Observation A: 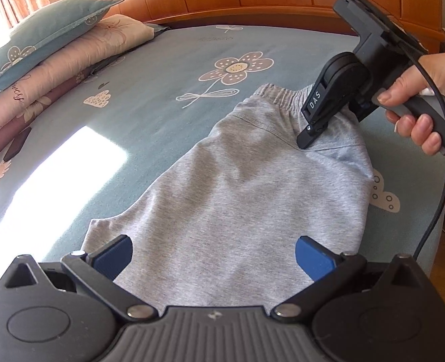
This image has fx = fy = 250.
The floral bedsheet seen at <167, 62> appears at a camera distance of 25 inches.
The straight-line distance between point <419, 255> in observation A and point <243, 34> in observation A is 28 inches.
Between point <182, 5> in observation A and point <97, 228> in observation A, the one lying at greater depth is point <182, 5> in observation A.
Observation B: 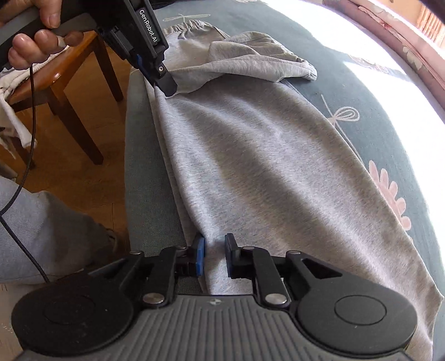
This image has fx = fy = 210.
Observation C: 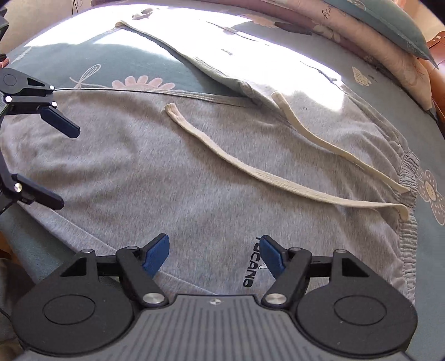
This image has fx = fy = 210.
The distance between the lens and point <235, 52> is 14 inches.
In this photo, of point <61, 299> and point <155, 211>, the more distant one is point <155, 211>.
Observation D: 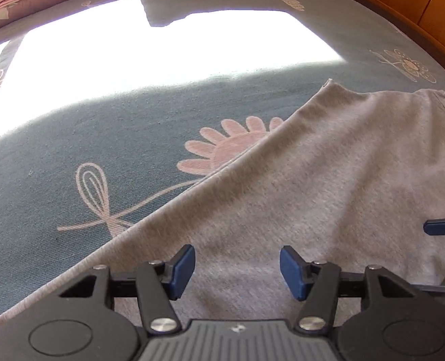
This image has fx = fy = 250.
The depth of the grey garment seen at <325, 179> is 9 inches.
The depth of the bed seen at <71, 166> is 8 inches.
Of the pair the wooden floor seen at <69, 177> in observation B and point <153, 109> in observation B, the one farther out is the wooden floor seen at <69, 177> in observation B.
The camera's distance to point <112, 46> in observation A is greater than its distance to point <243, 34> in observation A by 4 inches.
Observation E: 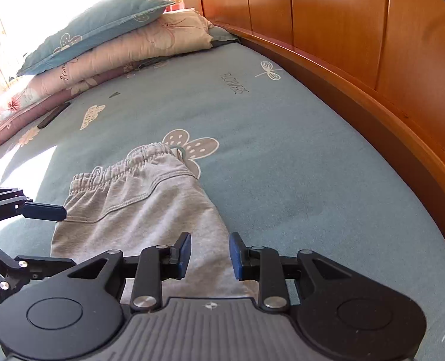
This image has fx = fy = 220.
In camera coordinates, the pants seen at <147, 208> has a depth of 9 inches.
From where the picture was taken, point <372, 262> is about 7 inches away.
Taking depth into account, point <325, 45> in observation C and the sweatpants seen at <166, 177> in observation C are 28 inches apart.
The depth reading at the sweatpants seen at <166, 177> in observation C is 8 inches.
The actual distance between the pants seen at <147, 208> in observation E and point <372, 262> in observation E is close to 9 inches.
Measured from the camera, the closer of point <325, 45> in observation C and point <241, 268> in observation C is point <241, 268> in observation C.
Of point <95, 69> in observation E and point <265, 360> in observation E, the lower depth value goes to point <265, 360> in observation E.
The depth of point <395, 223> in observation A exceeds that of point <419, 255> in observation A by 1 inch.
